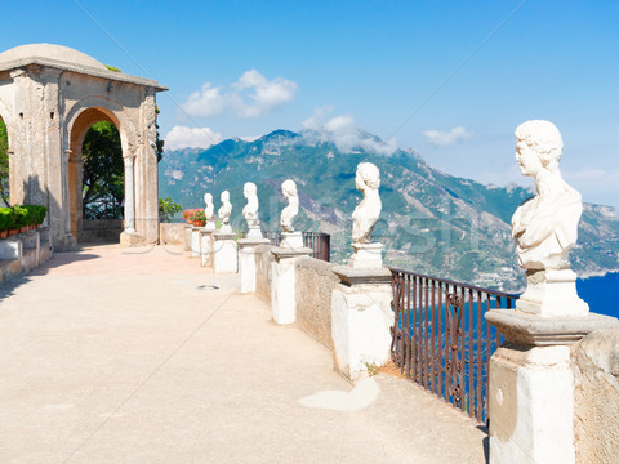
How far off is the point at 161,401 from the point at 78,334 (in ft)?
11.2

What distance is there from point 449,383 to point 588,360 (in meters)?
1.96

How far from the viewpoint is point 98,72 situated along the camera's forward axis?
2107cm

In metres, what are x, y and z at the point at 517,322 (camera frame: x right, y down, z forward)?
(1.14, 0.50, 3.06)

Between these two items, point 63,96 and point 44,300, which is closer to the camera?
point 44,300

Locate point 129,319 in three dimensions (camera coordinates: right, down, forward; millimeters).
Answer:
(-2962, 1433, 9059)

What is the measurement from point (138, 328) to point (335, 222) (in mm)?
32778

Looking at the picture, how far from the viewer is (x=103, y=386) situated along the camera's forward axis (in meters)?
5.54

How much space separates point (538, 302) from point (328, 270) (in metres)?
4.10

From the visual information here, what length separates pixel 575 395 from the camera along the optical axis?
3023 millimetres

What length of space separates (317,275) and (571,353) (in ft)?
15.2

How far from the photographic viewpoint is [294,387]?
5605 mm

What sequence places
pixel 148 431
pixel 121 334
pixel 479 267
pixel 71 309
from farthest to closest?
pixel 479 267 > pixel 71 309 > pixel 121 334 > pixel 148 431

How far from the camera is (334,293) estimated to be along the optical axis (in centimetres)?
618

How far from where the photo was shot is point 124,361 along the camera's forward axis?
650 centimetres

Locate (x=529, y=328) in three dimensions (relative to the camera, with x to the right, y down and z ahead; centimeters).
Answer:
(117, 51, 297)

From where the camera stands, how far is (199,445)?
4116 millimetres

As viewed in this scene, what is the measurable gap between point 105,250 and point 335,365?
17.2m

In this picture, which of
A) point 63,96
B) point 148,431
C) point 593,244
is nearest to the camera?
point 148,431

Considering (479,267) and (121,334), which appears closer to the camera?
(121,334)

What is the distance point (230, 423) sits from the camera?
4.57 m

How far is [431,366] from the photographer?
5.01 meters

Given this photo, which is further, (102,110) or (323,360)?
(102,110)
